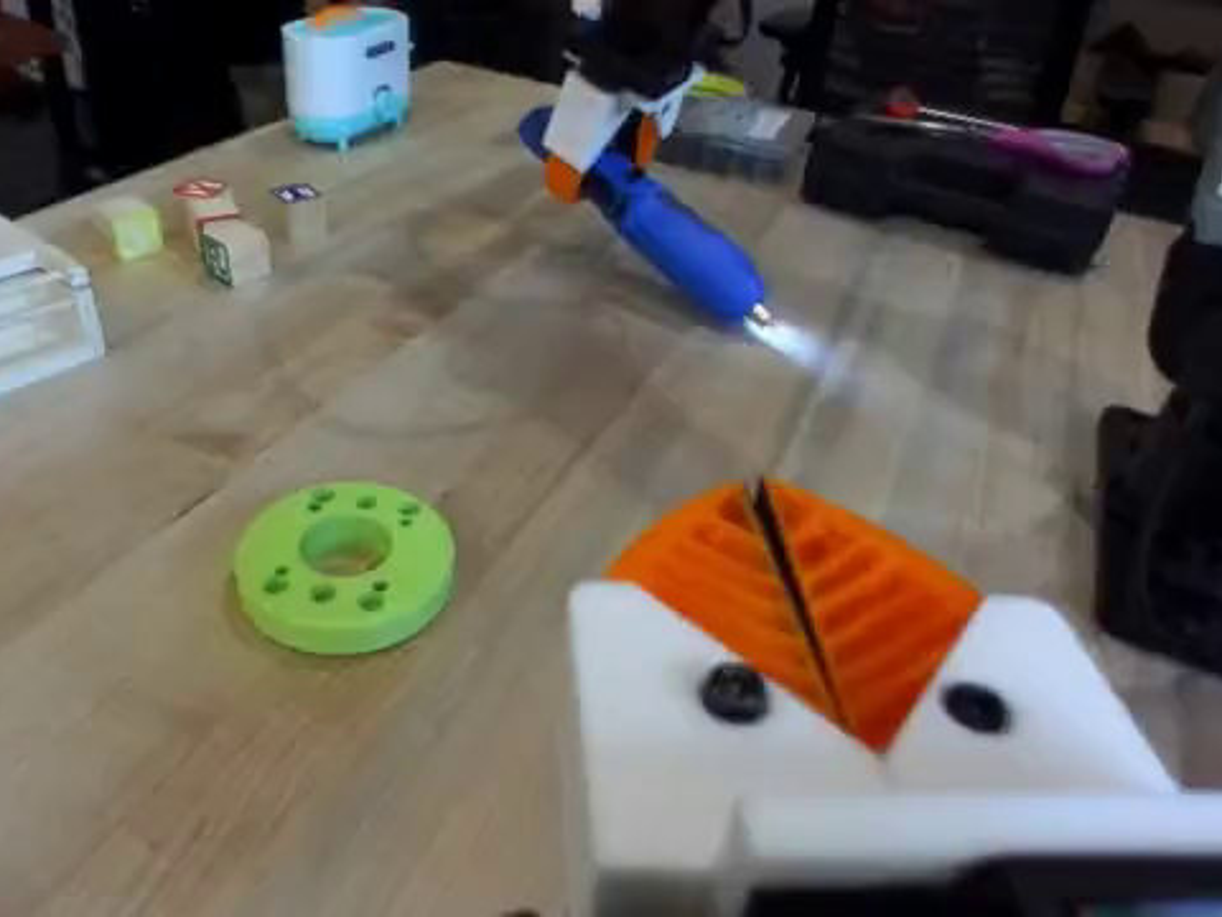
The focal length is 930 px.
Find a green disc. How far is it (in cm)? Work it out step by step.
Pixel: (344, 556)
Opposite edges: (235, 568), (451, 568)
Span in pixels = 451 - 235 = 216 px
Actual span ~ 8.5 cm
Depth = focal length * actual span / span in pixels = 930 * 8.5 / 216 = 36.6 cm
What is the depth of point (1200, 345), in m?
0.378
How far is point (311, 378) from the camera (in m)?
0.514
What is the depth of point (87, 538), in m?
0.400
